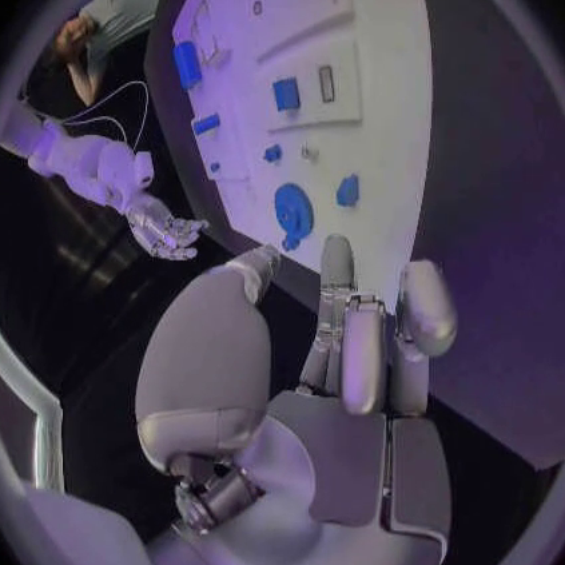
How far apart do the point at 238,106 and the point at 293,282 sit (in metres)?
0.257

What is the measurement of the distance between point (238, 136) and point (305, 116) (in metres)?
0.123

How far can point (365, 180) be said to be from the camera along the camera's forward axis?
14.1cm

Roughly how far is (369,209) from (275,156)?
0.380 feet

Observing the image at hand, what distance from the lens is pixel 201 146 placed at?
0.297 metres

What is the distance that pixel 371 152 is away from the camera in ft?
0.402

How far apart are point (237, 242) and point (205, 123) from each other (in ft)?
0.937

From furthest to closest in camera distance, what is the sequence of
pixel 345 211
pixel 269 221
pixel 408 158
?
pixel 269 221
pixel 345 211
pixel 408 158

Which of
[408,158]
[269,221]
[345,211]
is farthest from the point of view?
[269,221]

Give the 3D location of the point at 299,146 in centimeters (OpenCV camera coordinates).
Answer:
(1.7, -11.6, 17.1)

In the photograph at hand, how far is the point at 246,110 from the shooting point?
182 millimetres

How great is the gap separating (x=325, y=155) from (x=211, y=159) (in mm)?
237

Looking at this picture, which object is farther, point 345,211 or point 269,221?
point 269,221

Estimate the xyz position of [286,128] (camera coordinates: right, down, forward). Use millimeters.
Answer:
(3, -133, 169)

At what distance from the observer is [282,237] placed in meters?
0.289

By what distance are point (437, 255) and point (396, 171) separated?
0.228ft

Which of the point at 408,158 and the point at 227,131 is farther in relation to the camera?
the point at 227,131

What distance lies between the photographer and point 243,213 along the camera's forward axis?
34.6 cm

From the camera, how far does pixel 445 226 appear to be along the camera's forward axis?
10.5 centimetres

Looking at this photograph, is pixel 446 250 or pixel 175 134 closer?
pixel 446 250

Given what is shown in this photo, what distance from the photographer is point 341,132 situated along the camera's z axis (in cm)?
13.2

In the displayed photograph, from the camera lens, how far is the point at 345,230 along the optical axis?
0.189 meters

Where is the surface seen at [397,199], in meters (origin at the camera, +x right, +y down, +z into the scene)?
(0.096, -0.057, 0.127)
